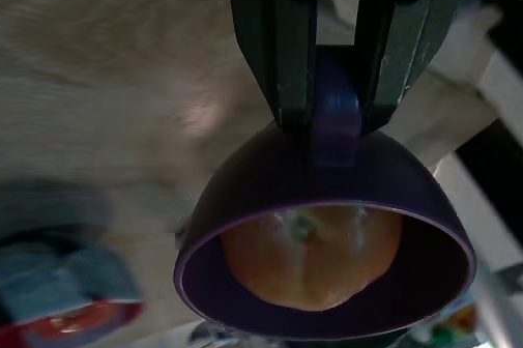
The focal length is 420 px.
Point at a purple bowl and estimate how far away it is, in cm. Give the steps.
Location: (439, 265)
Edge pixels: (189, 226), (472, 245)
Size in pixels = sqrt((472 - 189)**2 + (245 - 226)**2) = 284 px
True size ~ 8.4 cm
Distance from the camera = focal length * true size / size in pixels = 420 * 8.4 / 284 = 12.4 cm
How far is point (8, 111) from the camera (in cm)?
22.7
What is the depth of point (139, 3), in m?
0.205
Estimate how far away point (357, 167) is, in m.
0.091
